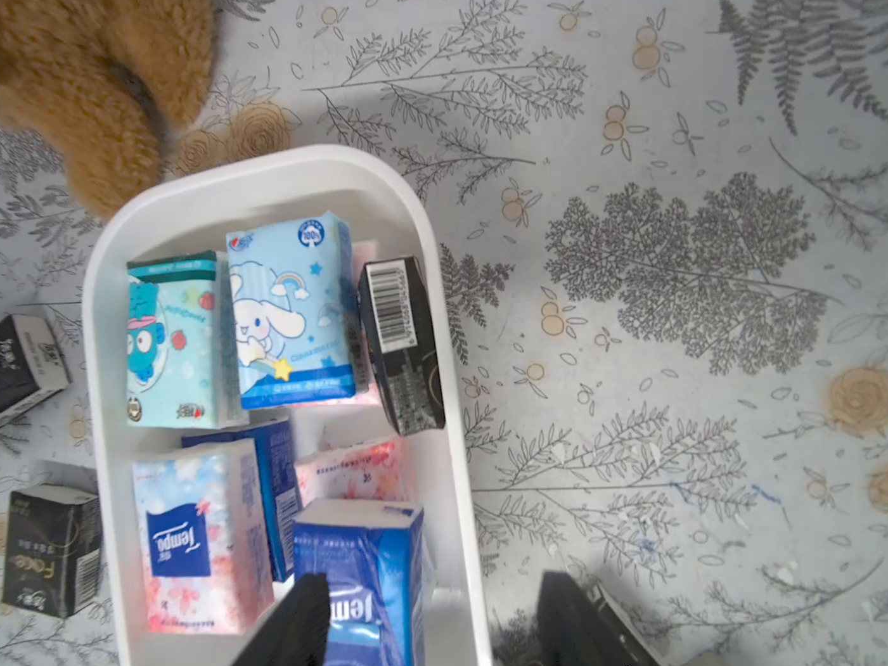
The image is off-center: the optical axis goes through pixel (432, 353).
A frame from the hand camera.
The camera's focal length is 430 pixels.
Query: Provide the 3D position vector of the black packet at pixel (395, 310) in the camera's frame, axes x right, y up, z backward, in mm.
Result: (-14, 15, -161)
